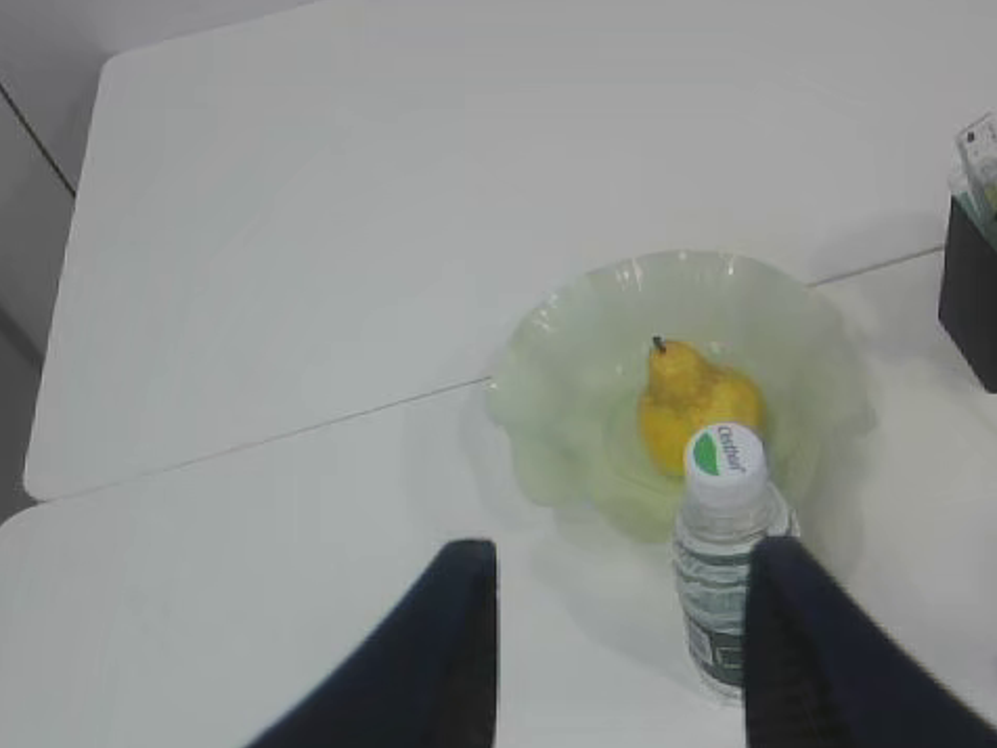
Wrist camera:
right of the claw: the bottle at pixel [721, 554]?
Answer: yep
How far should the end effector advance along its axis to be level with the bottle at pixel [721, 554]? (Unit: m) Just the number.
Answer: 0.262
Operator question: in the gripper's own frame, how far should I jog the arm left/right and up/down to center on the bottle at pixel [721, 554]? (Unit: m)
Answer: right by 0.045, then down by 0.160
